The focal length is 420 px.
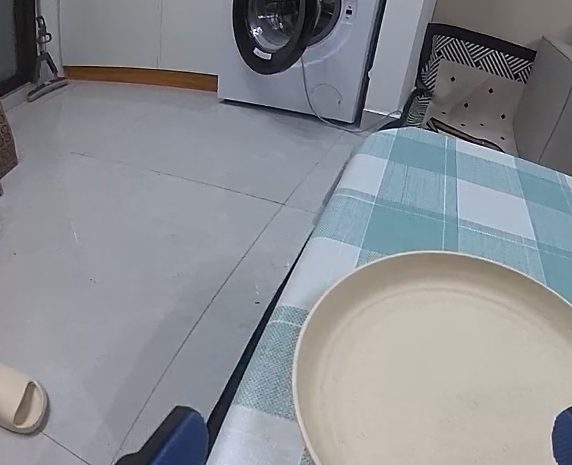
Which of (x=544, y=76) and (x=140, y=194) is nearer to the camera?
(x=140, y=194)

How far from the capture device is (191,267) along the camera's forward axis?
3.078 feet

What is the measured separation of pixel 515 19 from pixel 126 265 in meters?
1.841

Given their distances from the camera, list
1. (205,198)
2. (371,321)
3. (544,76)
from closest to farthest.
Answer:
(371,321) → (205,198) → (544,76)

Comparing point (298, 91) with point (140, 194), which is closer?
point (140, 194)

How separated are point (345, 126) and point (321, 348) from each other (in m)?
1.492

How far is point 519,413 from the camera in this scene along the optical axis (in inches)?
7.20

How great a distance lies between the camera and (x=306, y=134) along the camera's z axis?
60.03 inches

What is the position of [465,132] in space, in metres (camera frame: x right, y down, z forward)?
(0.759, -0.457, 1.648)

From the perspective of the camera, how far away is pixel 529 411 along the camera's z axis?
0.600 feet

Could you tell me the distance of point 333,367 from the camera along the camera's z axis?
20.4 centimetres

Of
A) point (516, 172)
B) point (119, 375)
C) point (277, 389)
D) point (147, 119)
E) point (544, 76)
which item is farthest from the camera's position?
point (147, 119)

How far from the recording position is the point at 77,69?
206.9 centimetres

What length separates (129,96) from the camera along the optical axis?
72.51 inches

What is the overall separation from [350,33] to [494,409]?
1447mm

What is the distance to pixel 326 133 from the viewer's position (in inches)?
60.71

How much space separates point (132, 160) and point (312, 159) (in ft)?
2.012

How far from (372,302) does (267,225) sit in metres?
0.852

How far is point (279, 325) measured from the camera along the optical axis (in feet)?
0.776

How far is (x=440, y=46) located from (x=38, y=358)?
1933 millimetres

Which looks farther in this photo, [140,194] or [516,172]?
[140,194]

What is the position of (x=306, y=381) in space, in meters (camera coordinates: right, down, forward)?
(0.008, 0.071, 0.189)

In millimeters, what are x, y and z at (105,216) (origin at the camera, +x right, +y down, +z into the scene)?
(-510, -57, 1084)
